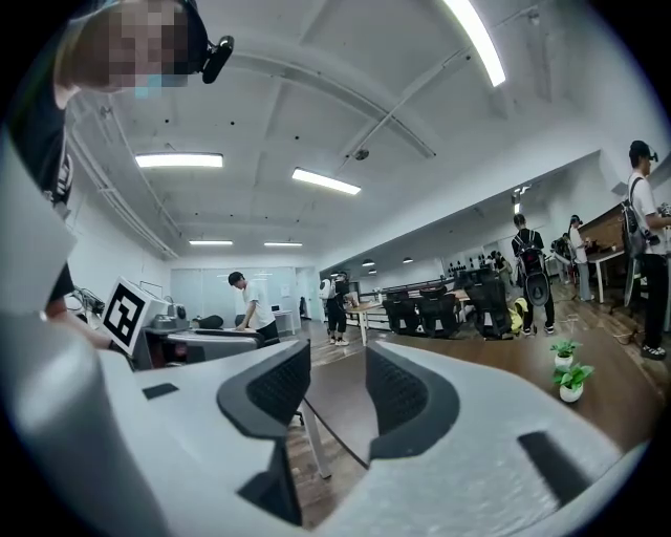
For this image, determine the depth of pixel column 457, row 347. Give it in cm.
It's 63.5 centimeters away.
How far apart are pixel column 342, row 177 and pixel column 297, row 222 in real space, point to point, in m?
Somewhere around 2.630 meters.
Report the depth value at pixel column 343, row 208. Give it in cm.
Around 480.1 centimeters.
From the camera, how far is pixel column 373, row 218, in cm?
Somewhere near 407.5 centimeters.
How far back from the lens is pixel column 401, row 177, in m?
About 3.230 meters.
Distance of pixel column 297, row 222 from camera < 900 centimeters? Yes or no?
Yes
